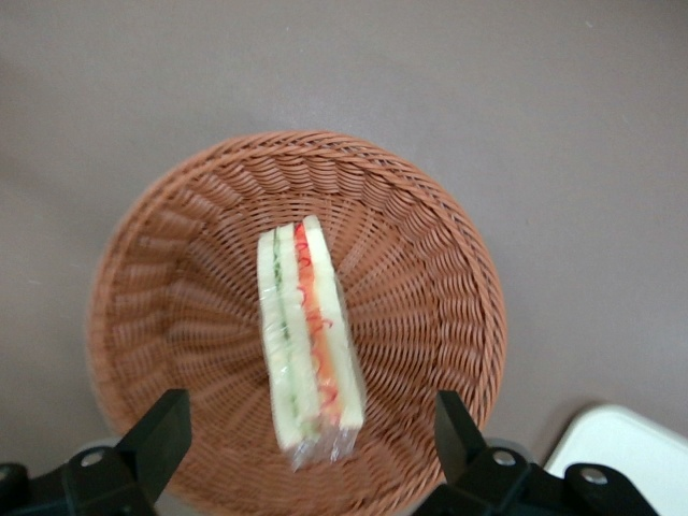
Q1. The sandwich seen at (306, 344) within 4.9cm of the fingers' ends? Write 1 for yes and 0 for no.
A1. 0

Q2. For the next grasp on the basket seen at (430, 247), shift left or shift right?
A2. Right.

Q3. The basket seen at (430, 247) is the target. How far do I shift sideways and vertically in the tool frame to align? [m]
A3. Right by 0.075m, up by 0.039m.

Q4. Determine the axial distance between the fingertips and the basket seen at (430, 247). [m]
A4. 0.157m.

